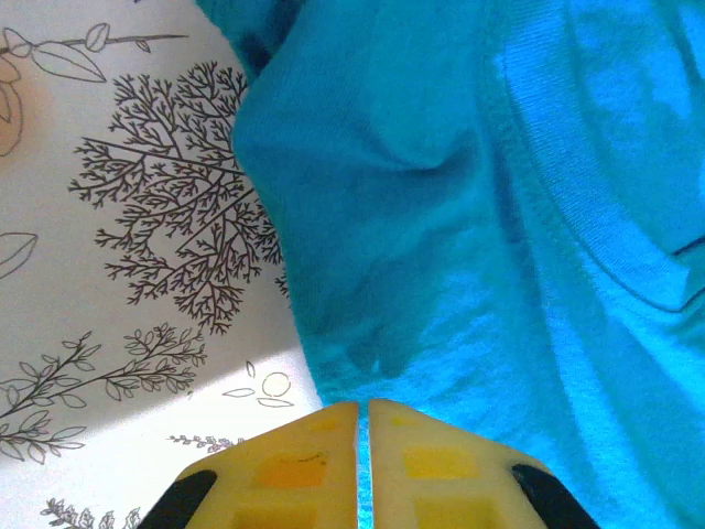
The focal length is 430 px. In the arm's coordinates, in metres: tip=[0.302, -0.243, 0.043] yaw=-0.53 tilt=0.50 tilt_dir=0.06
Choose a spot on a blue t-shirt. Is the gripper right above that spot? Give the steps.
Blue t-shirt: pixel (463, 220)
Spot straight below the gripper: (336, 390)
Gap right in the image ~ 0.031 m
Gap up in the image ~ 0.042 m
Image right, in the arm's axes = (cos(yaw), sin(yaw)) = (cos(-0.53), sin(-0.53)) = (0.863, -0.506)
Image up, in the arm's axes = (-sin(yaw), cos(yaw)) = (0.506, 0.863)
Move = gap right * image right + gap up * image up = 0.031 * (0.863, -0.506) + 0.042 * (0.506, 0.863) = (0.048, 0.021) m
Target = tip + move = (0.302, -0.243) + (0.048, 0.021) = (0.350, -0.222) m
Distance to move = sqrt(0.048**2 + 0.021**2) = 0.052 m
Lined up (within 0.02 m)? 0.052 >= 0.02, so no
